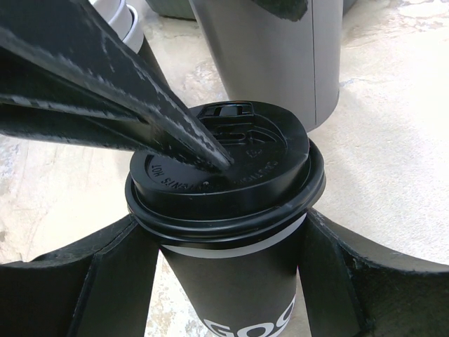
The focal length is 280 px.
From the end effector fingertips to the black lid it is 4 cm.
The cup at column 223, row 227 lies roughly 6 cm from the fingertips.
